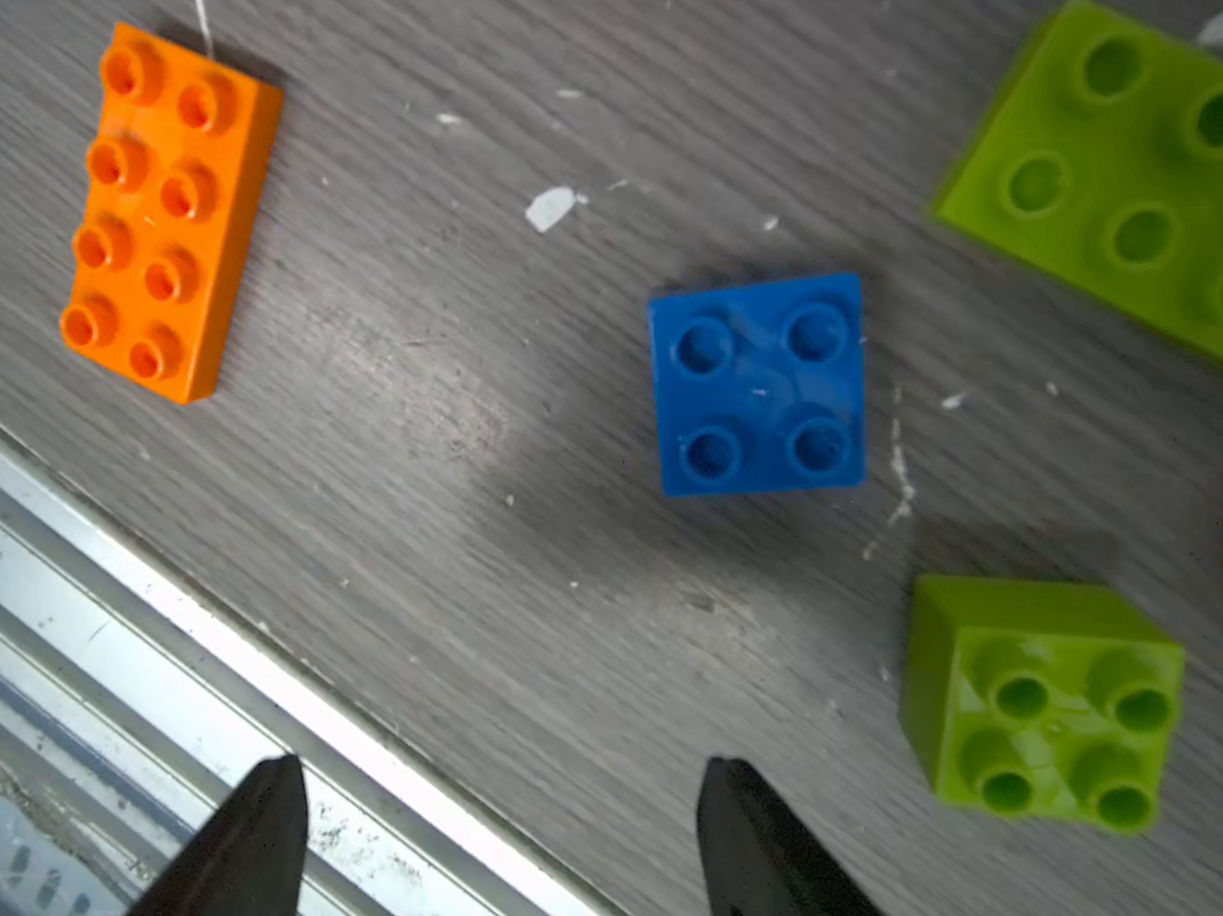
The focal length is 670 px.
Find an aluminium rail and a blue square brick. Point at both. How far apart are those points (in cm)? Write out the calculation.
Aluminium rail: at (175, 594), depth ≈ 16.3 cm
Blue square brick: at (756, 383), depth ≈ 10.4 cm
Gap across the image ≈ 12.9 cm
Depth gap = 16.3 − 10.4 = 5.9 cm
Total distance = √(gap across the image² + depth gap²) = √(12.9² + 5.9²) = 14.2 cm
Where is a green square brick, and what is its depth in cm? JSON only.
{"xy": [1046, 697], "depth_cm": 10.0}
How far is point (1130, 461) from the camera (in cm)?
11.1
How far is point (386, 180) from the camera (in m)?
0.128
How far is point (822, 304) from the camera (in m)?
0.096
